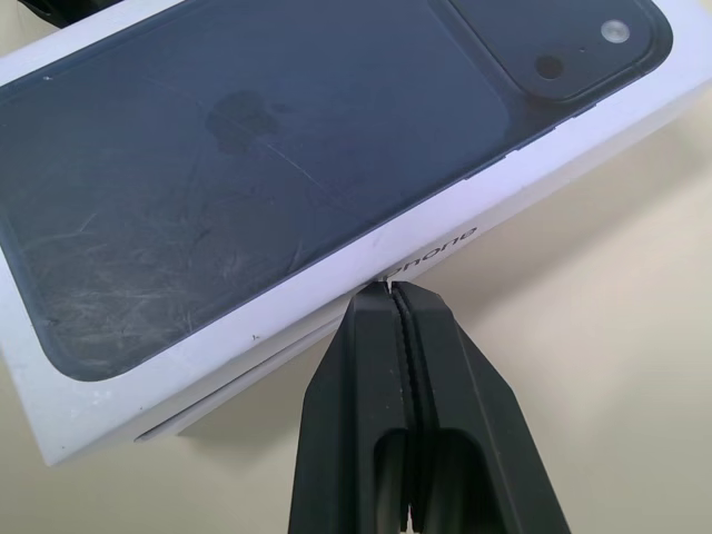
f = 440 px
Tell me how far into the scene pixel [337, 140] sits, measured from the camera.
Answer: Approx. 0.097 m.
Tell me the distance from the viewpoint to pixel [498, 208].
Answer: Approx. 0.100 m.
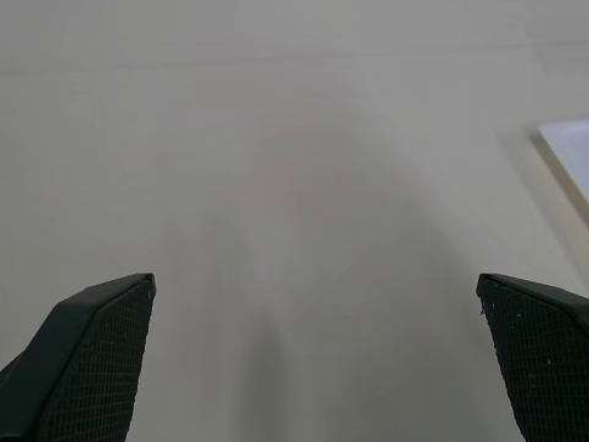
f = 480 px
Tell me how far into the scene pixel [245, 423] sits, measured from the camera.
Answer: Approx. 0.153 m.
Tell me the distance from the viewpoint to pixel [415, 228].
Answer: Approx. 0.207 m.
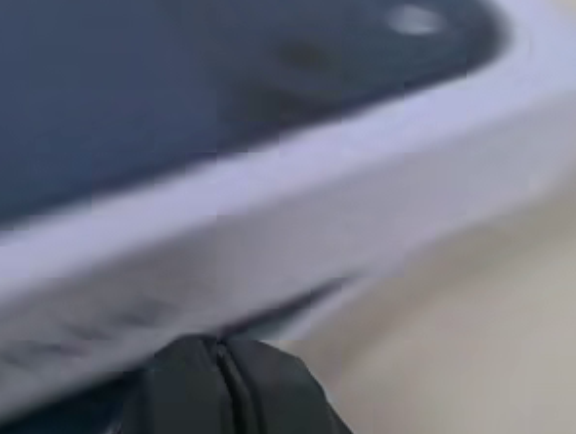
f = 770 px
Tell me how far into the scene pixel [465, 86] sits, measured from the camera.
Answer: Approx. 0.110 m.
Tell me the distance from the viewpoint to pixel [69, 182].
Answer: Approx. 0.087 m.
